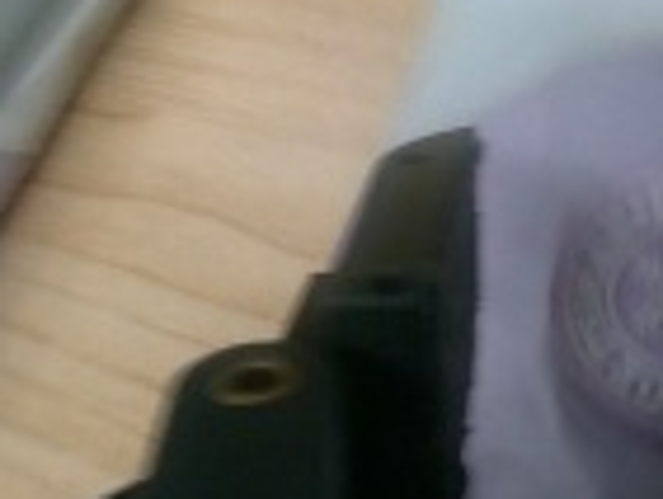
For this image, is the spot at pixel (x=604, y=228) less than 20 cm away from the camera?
yep

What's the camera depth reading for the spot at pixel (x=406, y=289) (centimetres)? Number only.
7.5

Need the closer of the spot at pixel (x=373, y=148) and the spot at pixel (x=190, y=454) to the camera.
spot at pixel (x=190, y=454)

